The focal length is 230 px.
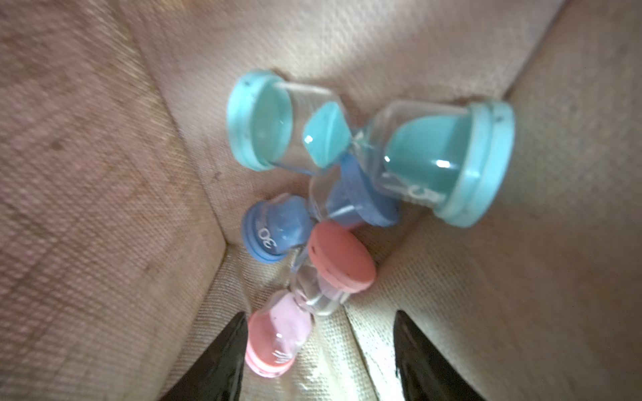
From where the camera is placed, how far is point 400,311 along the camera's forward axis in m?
0.09

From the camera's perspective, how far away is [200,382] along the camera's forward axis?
0.203ft

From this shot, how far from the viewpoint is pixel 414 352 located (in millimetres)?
77

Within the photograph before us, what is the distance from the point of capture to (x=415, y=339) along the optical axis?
0.08 meters

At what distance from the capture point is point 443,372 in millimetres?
64

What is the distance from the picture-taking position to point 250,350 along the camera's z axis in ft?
0.44

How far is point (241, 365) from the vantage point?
0.09m
